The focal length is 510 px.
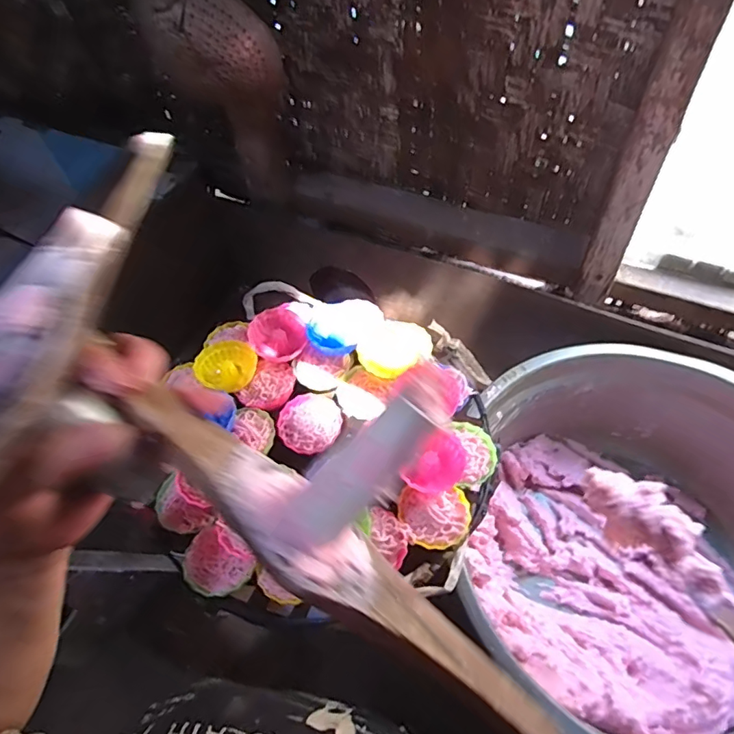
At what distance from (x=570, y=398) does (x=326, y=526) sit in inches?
19.45

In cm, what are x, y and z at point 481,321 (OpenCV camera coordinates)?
(16.3, -6.5, 73.1)

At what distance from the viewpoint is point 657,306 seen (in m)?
0.79

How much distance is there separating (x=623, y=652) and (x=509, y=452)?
24.7cm

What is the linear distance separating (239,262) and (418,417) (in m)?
0.94

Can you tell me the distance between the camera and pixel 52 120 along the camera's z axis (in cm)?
110.9

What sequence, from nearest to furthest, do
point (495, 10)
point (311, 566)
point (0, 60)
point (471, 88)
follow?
point (311, 566) → point (495, 10) → point (471, 88) → point (0, 60)

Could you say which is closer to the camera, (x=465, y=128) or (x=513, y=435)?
(x=513, y=435)

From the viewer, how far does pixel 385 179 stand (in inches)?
34.15

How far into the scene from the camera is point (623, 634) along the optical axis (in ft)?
1.81

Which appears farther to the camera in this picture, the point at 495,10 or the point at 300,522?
the point at 495,10

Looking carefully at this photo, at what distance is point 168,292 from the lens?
101.9cm

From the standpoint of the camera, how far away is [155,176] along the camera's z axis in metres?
0.27

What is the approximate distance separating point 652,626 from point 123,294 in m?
0.96

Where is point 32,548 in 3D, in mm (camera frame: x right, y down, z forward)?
(-157, 86, 241)

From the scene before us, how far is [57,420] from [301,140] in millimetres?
832

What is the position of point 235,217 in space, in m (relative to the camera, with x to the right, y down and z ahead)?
(-0.261, -0.296, 1.015)

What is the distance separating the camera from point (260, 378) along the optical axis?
522 millimetres

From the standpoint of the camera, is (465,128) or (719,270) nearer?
(719,270)

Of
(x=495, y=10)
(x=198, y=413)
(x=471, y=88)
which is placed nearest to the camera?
(x=198, y=413)

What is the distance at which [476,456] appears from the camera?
466 millimetres

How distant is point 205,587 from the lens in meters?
0.40

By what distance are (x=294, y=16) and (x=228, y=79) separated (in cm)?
20.0
